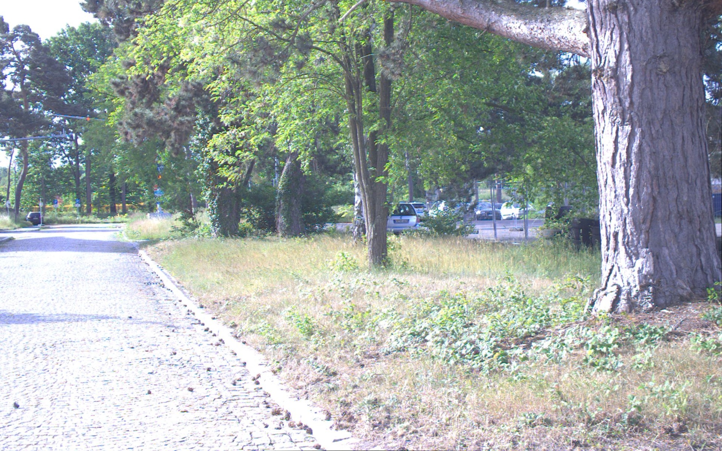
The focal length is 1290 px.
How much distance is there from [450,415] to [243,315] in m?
8.66

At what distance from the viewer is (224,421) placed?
30.3 feet

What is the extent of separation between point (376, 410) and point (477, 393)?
2.57ft

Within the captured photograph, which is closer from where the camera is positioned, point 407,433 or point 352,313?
point 407,433

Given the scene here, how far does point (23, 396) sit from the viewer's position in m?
10.5

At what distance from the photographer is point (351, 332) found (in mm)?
12952

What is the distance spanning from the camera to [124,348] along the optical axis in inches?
556

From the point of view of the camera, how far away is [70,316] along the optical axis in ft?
59.3

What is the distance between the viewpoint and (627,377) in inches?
328

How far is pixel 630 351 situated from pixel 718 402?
1.68 meters

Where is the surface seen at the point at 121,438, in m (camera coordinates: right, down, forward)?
(-1.58, 1.44, 8.60)

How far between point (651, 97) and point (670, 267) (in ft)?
4.45

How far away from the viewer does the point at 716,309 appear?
9946 mm

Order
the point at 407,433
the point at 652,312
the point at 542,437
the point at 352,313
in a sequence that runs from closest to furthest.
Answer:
1. the point at 542,437
2. the point at 407,433
3. the point at 652,312
4. the point at 352,313

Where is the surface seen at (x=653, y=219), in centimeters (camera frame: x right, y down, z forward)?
(235, -1, 1027)

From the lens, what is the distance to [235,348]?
14.1 meters

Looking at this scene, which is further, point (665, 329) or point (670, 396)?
point (665, 329)

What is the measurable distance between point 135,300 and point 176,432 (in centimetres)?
1276

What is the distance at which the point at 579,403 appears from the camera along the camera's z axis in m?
7.50

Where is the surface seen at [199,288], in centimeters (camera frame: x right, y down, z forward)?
(-280, 117, 2267)

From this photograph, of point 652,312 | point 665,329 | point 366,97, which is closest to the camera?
point 665,329

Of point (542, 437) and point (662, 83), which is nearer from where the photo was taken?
point (542, 437)

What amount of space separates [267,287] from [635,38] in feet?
31.5
